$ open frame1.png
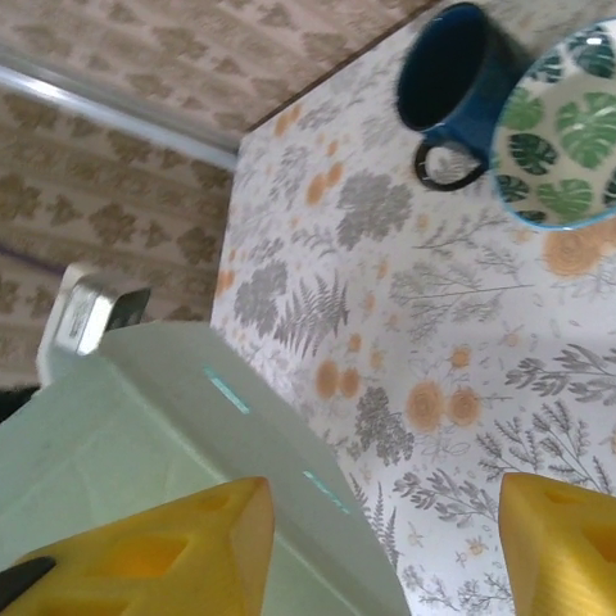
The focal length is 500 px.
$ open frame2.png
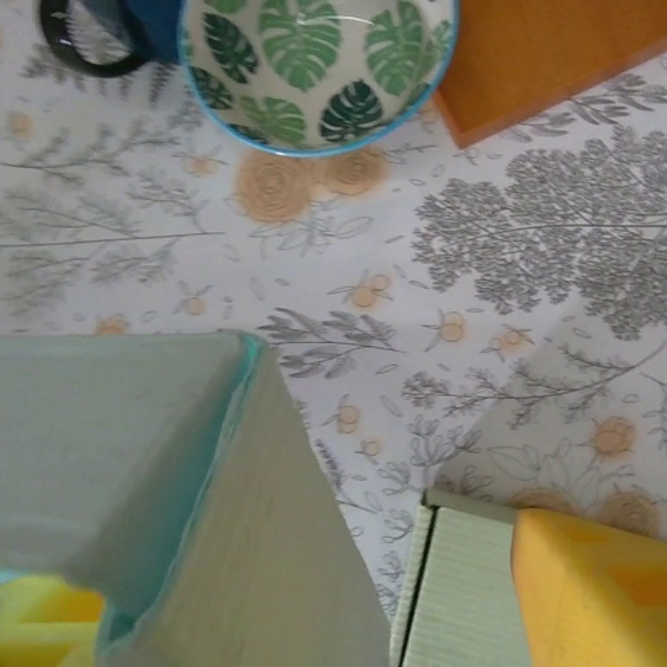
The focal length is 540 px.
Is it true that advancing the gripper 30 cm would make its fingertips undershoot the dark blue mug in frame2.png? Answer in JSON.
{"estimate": false}
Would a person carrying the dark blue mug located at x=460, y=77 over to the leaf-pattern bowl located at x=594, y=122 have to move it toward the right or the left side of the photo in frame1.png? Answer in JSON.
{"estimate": "right"}
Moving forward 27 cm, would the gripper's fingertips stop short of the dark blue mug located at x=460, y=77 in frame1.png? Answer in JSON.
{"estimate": true}
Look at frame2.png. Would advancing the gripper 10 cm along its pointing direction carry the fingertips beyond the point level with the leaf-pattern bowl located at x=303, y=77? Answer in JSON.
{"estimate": false}
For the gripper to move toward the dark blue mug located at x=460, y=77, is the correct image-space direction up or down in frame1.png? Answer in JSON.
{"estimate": "up"}
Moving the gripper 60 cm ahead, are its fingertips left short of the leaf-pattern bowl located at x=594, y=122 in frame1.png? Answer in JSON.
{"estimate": false}
